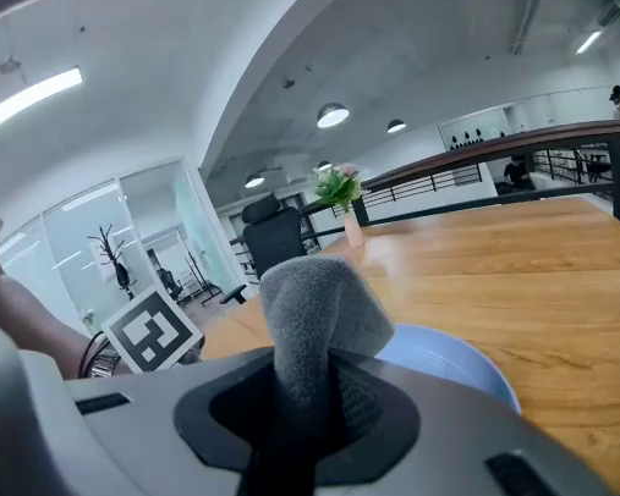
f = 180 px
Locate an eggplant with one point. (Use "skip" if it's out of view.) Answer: skip
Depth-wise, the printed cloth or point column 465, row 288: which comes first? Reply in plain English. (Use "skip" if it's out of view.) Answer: skip
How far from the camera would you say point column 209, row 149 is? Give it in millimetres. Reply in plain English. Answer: It's about 2044 millimeters away.
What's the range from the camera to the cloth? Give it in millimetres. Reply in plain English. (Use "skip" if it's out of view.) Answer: 92 millimeters.
